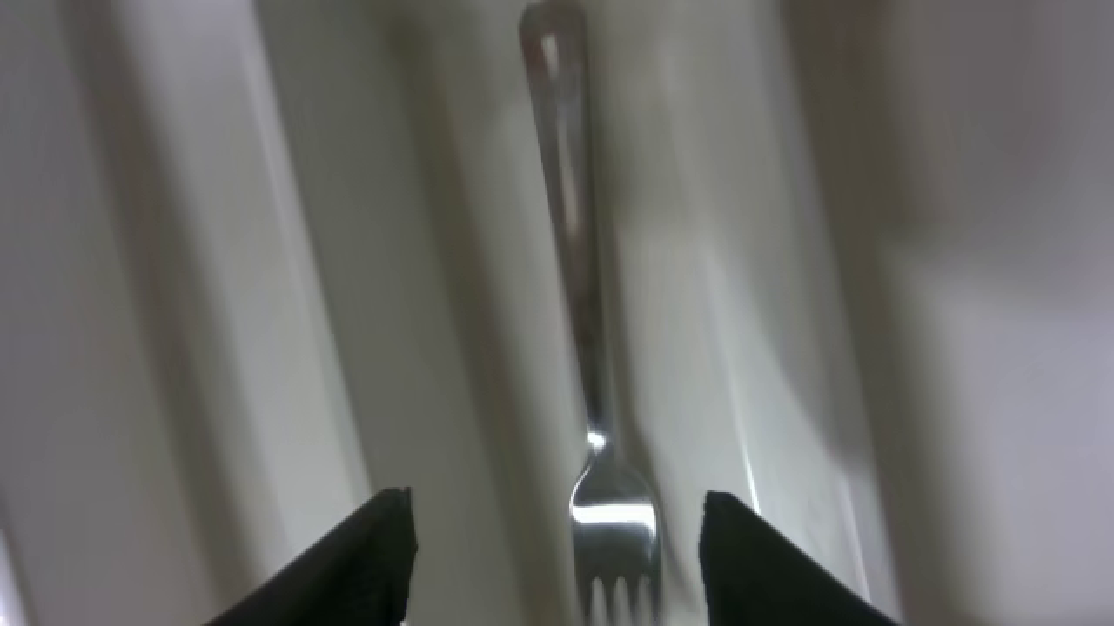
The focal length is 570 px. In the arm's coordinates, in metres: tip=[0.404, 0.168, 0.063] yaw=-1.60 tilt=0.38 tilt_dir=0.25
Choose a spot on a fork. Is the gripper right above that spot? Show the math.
Fork: pixel (613, 510)
Where the gripper would land: (578, 419)
Offset right in the picture: about 0.011 m
Offset up in the picture: about -0.025 m
Picture right, in the arm's axes = (cos(yaw), sin(yaw)) = (cos(-1.60), sin(-1.60)) = (-0.029, -1.000)
Picture up, in the arm's axes = (-sin(yaw), cos(yaw)) = (1.000, -0.029)
Move = offset right * picture right + offset up * picture up = 0.011 * (-0.029, -1.000) + (-0.025) * (1.000, -0.029) = (-0.025, -0.010) m
Goal = tip + move = (0.404, 0.168) + (-0.025, -0.010) = (0.379, 0.158) m
Length of the move = sqrt((-0.025)^2 + (-0.010)^2) = 0.027 m
Lined up (within 0.02 m)? 0.027 >= 0.02, so no
